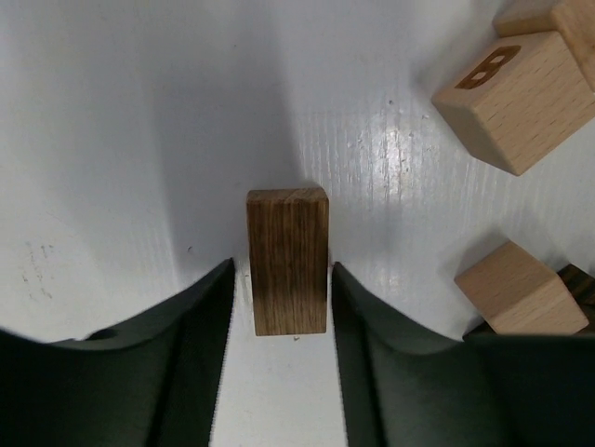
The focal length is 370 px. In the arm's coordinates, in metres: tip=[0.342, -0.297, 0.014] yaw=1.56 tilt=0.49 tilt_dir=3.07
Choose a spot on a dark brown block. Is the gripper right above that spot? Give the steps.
Dark brown block: at (288, 251)
Spot straight below the gripper: (281, 269)
Offset right in the picture ≈ 0.002 m
Offset up in the picture ≈ 0.013 m
Picture right, in the arm's axes = (cos(yaw), sin(yaw)) = (cos(1.56), sin(1.56)) = (0.011, 1.000)
Picture up, in the arm's axes = (-sin(yaw), cos(yaw)) = (-1.000, 0.011)
Move = offset right × picture right + offset up × picture up = 0.002 × (0.011, 1.000) + 0.013 × (-1.000, 0.011) = (-0.013, 0.002) m
New position = tip + move = (0.342, -0.297) + (-0.013, 0.002) = (0.329, -0.295) m
Distance to move = √((-0.013)² + 0.002²) = 0.013 m
Lined up (within 0.02 m)? 0.013 < 0.02, so yes
